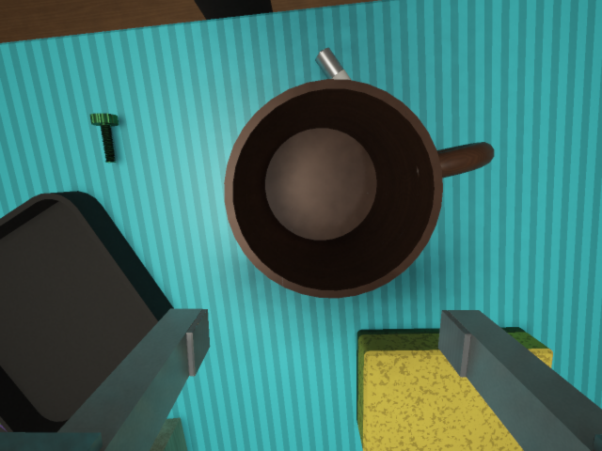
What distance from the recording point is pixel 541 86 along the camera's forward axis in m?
0.18

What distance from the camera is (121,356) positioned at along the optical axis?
216mm

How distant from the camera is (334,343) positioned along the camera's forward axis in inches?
8.47

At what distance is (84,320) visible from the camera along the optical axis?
0.21 meters

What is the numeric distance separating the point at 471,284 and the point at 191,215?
19.3 cm

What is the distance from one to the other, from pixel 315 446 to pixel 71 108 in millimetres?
288

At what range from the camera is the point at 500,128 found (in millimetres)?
189

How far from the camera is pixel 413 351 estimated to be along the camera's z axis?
18.5 centimetres

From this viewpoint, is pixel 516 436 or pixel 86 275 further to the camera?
pixel 86 275

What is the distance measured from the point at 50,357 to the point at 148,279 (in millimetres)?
97

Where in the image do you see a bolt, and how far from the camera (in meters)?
(106, 132), 0.185 meters

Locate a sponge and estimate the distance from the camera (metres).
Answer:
(424, 395), 0.188 metres

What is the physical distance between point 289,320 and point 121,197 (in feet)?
0.46

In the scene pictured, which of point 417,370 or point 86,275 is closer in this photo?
point 417,370

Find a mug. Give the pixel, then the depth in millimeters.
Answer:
[338, 187], 193 millimeters

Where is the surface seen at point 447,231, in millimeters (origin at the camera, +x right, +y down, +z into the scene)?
(96, 4, 201)

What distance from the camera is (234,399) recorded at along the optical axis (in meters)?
0.22

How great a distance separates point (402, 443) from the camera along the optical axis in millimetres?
194

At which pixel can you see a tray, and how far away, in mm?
(66,307), 211 mm

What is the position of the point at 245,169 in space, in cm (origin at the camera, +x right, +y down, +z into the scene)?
(-2.3, -2.3, 12.3)
